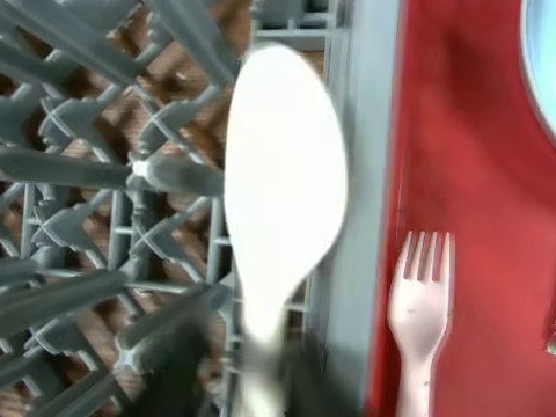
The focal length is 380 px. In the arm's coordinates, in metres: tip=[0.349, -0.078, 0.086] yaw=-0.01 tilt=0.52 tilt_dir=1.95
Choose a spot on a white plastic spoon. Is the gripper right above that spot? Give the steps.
White plastic spoon: at (286, 198)
Where the gripper would land: (282, 283)
Gap right in the image ≈ 0.012 m
Gap up in the image ≈ 0.036 m
Image right, in the arm's axes = (cos(yaw), sin(yaw)) = (cos(-0.01), sin(-0.01)) = (1.000, -0.010)
Image up, in the arm's axes = (-sin(yaw), cos(yaw)) = (0.010, 1.000)
Move = gap right × image right + gap up × image up = 0.012 × (1.000, -0.010) + 0.036 × (0.010, 1.000) = (0.012, 0.036) m
New position = tip + move = (0.349, -0.078) + (0.012, 0.036) = (0.361, -0.042) m
Distance to move = √(0.012² + 0.036²) = 0.038 m
Lined up (within 0.02 m)? 0.038 ≥ 0.02, so no
